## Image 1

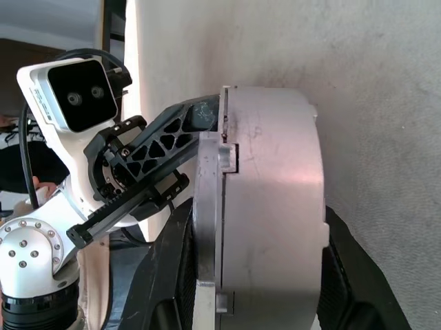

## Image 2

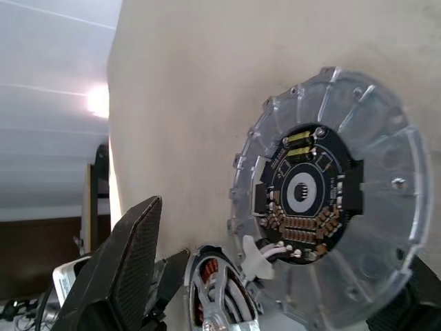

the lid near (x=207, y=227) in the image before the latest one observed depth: 7.4 centimetres.
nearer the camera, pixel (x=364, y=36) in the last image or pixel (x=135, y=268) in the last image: Pixel (x=135, y=268) in the last image.
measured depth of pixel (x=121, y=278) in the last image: 6.5 centimetres.
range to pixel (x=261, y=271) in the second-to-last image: 6.3 centimetres.
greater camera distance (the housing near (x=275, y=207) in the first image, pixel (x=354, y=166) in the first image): Pixel (x=354, y=166) in the first image.
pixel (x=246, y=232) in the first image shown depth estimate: 6.4 centimetres.
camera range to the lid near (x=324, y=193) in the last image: 8.8 centimetres.
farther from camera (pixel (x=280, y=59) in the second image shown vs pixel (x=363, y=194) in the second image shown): Pixel (x=280, y=59) in the second image shown.
